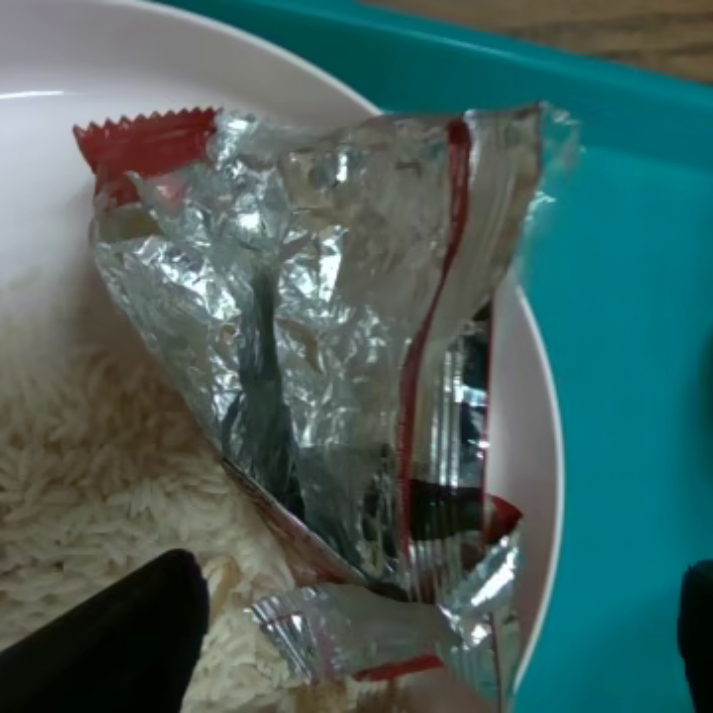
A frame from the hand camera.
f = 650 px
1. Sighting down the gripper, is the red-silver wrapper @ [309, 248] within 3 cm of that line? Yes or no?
no
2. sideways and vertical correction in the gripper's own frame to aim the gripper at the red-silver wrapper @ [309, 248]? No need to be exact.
Move 0.02 m to the left and 0.04 m up.
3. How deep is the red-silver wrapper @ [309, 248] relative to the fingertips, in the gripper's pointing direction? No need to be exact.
0.04 m ahead.
